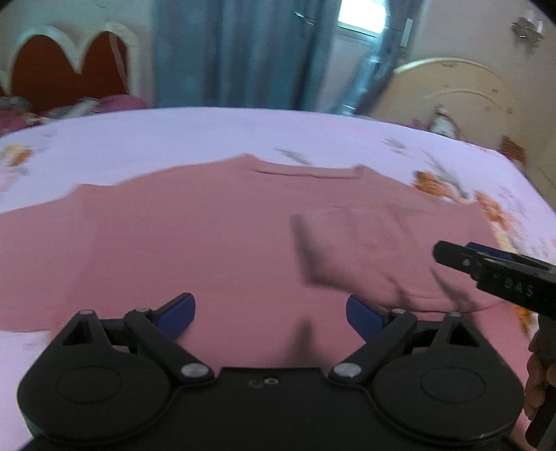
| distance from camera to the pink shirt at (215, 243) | 238 millimeters |
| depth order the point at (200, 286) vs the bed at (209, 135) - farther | The bed at (209, 135) |
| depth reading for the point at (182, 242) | 232 millimeters |
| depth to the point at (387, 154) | 415 millimeters |
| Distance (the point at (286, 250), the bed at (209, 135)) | 249 millimeters |
